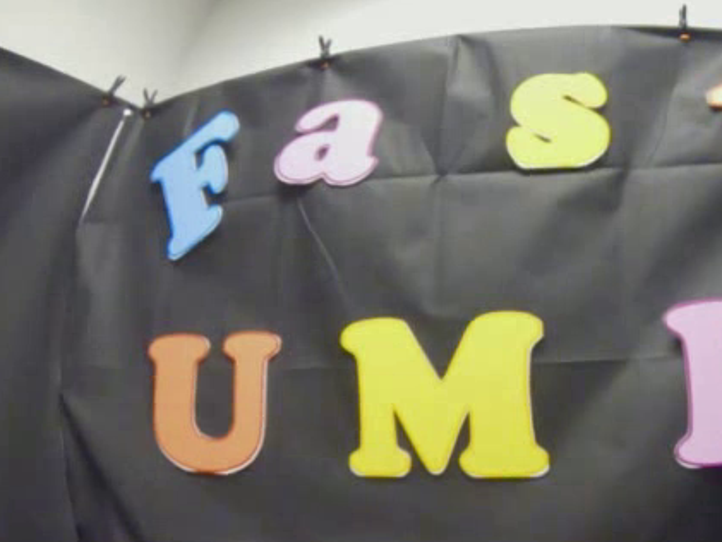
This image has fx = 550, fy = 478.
Question: Distance of the surface at <621, 228> relative to the surface at <595, 323> (meters)? Digits only.
Answer: 0.197

Question: How far off is the surface at <595, 323> from whoever took this picture (meters)? Digits only.
Answer: 0.820

Question: Which of the surface at <621, 228> and the surface at <177, 523> is the camera farther from?
Answer: surface at <177, 523>

Question: Can you tell how far the surface at <501, 168> is from the camera (meters)? Digits only.
Answer: 0.984

Question: Along the viewing direction, how far away is the surface at <412, 436> (meters)? Digits only.
Answer: 0.875

Question: What's the range from the camera to the surface at <587, 153> (meters)? Digits only.
Answer: 0.931

